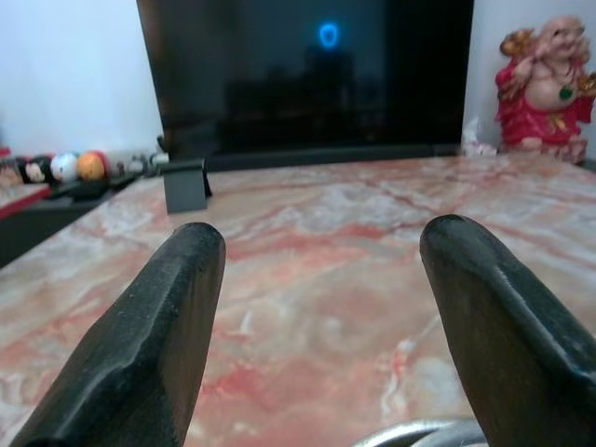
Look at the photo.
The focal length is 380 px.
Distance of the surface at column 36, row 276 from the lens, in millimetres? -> 457 mm
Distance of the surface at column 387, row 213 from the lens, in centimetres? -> 53.4 cm
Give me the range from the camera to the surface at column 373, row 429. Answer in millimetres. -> 226 mm
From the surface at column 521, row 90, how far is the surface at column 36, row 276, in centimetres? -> 135.4 cm
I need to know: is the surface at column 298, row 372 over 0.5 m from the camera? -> No
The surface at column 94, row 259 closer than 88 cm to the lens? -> Yes
